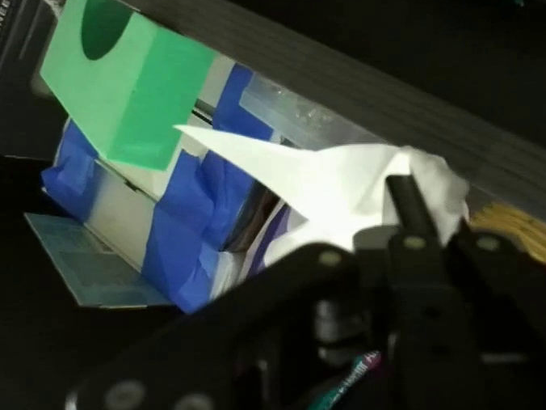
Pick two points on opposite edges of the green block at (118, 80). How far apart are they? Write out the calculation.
Actual size: about 7.4 cm
Edge pixels: (92, 143), (145, 18)
Apparent size = sqrt((145 - 92)^2 + (143 - 18)^2) = 136 px
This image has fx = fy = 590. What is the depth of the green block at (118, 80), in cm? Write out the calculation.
Depth = focal length * actual size / apparent size = 590 * 7.4 / 136 = 32.1 cm
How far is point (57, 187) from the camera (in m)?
0.486
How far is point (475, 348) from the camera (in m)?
0.088
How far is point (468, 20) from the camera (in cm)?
55.6
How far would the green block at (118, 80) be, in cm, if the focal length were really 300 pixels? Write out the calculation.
Depth = focal length * actual size / apparent size = 300 * 7.4 / 136 = 16.3 cm
